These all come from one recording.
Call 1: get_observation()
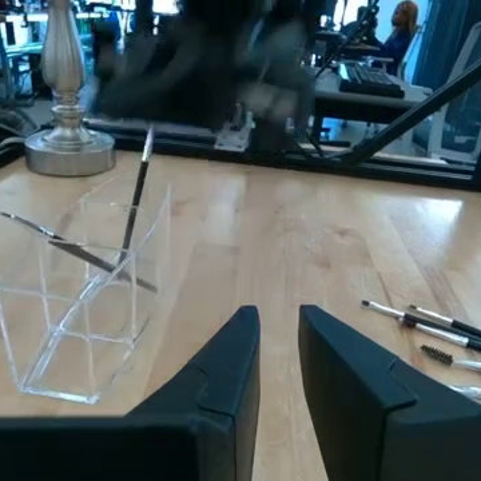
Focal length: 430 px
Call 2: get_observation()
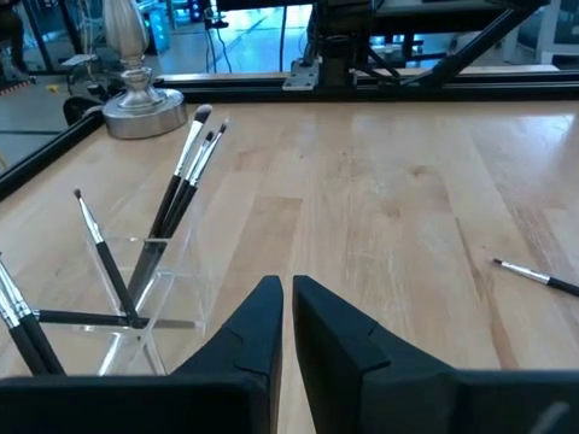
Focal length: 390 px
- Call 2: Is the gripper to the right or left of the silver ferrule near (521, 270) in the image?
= left
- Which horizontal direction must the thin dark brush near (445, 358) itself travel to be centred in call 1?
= left
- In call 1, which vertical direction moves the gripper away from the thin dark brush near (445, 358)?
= up
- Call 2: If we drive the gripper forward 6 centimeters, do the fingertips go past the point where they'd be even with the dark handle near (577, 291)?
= Nope.
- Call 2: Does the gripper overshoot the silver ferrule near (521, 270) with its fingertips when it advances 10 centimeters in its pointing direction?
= Nope.
